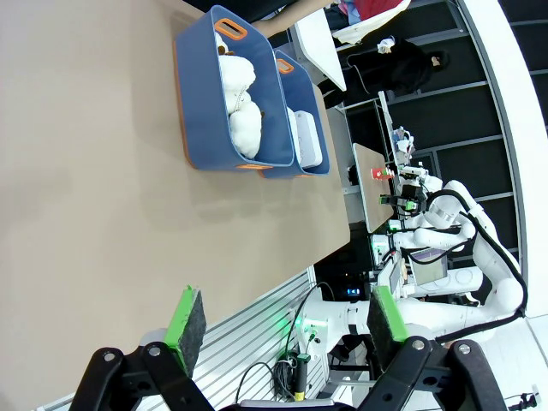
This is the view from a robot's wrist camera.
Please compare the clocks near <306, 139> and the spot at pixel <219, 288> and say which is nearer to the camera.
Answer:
The spot at pixel <219, 288>
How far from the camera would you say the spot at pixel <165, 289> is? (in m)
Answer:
About 0.392 m
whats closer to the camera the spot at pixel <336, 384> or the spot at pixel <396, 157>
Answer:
The spot at pixel <336, 384>
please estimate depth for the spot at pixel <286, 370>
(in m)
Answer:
About 0.846 m
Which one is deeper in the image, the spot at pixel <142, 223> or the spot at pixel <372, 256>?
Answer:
The spot at pixel <372, 256>
